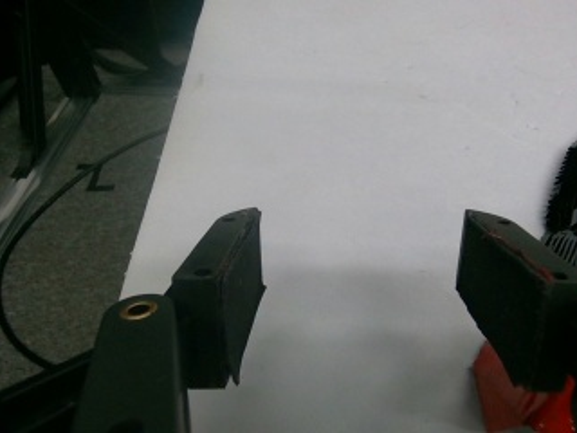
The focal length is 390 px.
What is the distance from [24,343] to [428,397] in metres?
0.878

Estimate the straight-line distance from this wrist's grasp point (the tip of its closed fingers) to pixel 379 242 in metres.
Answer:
0.030

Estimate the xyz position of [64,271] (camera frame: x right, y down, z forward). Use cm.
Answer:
(-47.5, 11.7, 87.4)

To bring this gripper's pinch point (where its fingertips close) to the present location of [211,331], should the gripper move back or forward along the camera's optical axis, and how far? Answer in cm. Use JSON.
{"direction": "back", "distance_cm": 4.2}

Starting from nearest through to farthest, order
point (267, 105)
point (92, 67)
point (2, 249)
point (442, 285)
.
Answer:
1. point (442, 285)
2. point (267, 105)
3. point (2, 249)
4. point (92, 67)

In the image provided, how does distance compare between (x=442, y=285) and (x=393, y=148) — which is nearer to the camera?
(x=442, y=285)

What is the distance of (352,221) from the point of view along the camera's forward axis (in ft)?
0.477

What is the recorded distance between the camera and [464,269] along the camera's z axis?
0.093 metres

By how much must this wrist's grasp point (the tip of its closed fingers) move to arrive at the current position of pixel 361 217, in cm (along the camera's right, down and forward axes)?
(0.8, -0.7, 3.4)

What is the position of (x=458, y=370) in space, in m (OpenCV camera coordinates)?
(0.050, 0.045, 0.109)

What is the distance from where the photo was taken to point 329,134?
0.176m

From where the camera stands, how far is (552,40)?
22.2 cm

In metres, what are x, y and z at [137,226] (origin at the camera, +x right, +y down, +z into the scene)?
(-0.344, 0.023, 0.935)

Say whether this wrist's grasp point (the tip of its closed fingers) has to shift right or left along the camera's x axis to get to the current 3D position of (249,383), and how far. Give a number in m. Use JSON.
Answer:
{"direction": "left", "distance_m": 0.030}

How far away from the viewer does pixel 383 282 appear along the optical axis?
129 mm

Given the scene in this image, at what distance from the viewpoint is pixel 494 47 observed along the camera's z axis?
21.9cm

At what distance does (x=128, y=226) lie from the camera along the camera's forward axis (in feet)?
3.072

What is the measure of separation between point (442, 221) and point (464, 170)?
0.030 m

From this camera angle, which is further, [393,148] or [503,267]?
[393,148]

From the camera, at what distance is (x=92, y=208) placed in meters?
0.975

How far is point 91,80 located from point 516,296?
1.369 m

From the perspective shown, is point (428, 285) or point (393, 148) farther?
point (393, 148)

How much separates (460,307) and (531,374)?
5.6 centimetres

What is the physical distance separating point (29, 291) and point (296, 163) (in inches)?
34.87

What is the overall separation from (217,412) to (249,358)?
1.6cm

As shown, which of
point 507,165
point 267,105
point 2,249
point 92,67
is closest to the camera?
point 507,165

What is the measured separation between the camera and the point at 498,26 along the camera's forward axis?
0.769ft
